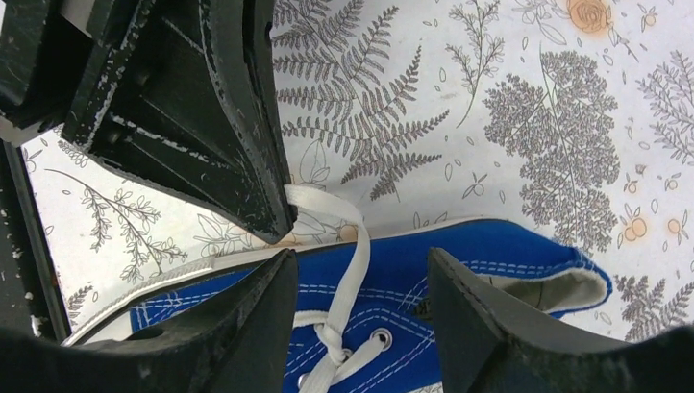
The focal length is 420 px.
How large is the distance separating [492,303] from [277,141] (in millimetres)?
105

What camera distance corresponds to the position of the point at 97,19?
11.1 cm

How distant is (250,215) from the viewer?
174 millimetres

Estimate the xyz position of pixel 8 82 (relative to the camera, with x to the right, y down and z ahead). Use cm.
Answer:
(-9.8, -3.3, 12.5)

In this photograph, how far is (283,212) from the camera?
6.79 inches

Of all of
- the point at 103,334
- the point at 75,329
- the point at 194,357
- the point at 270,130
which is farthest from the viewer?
the point at 75,329

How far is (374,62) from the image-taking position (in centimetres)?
25.0

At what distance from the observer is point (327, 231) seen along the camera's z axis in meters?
0.234

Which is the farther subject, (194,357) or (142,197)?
(142,197)

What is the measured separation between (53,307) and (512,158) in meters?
0.267

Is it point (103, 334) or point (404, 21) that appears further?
point (404, 21)

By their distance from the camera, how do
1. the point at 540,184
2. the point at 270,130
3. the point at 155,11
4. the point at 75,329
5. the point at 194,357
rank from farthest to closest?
the point at 540,184 → the point at 75,329 → the point at 270,130 → the point at 155,11 → the point at 194,357

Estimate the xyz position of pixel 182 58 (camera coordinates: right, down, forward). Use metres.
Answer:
(-0.053, -0.045, 0.137)

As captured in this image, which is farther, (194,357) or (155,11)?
(155,11)

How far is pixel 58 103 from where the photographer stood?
13.7 centimetres

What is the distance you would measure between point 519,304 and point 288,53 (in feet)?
0.666

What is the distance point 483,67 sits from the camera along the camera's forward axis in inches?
10.02

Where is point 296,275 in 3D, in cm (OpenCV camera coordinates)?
(-1.7, 2.7, 14.4)

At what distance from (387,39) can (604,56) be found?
142 millimetres

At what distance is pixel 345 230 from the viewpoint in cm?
23.5

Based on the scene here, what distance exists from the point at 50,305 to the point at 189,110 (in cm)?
14.9

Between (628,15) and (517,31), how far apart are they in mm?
80

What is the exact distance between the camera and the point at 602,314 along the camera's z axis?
0.238 m
